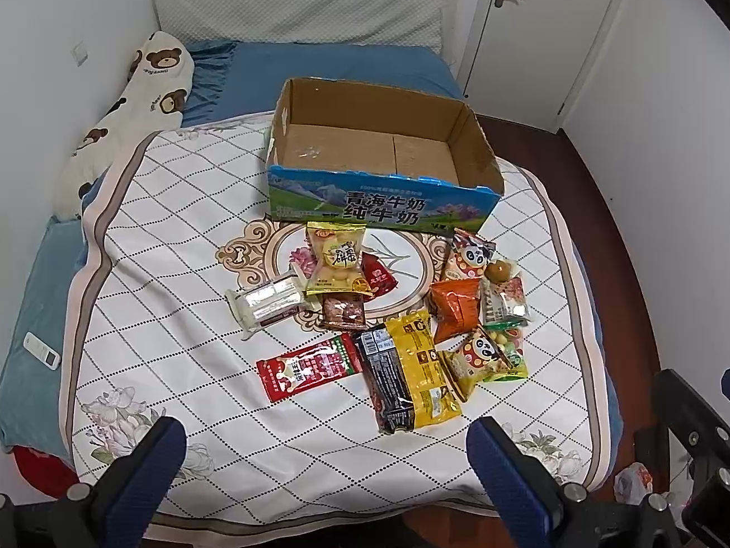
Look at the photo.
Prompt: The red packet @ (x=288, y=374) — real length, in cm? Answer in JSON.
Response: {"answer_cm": 12}

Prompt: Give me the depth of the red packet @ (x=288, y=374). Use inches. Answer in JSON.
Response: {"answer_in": 16}

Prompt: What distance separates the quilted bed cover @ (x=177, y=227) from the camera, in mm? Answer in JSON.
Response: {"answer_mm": 441}

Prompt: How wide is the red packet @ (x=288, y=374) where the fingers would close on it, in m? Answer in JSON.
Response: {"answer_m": 0.05}

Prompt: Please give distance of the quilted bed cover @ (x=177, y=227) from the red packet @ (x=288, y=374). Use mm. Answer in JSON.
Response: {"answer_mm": 254}

